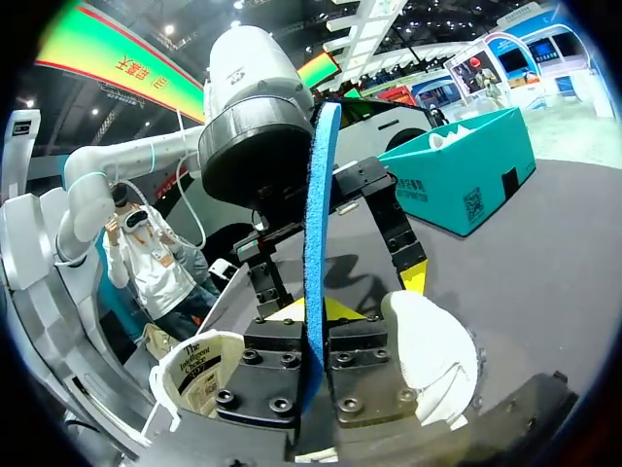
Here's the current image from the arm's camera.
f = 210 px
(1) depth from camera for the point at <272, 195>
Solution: 13.7 cm
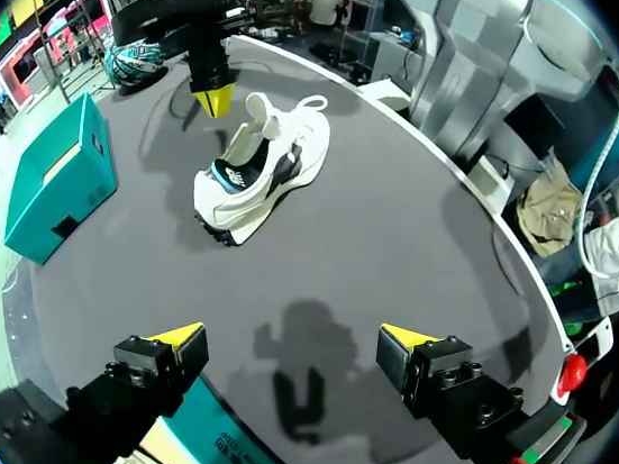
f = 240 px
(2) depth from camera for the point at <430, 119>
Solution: 67.6 cm
